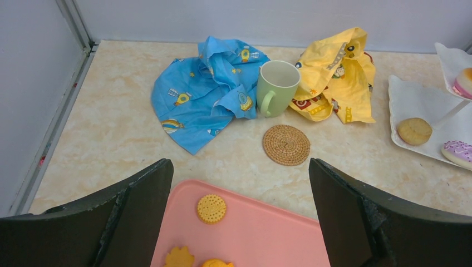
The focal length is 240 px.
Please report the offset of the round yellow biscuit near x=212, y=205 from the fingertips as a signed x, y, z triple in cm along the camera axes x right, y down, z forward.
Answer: -4.5, 9.9, 24.5
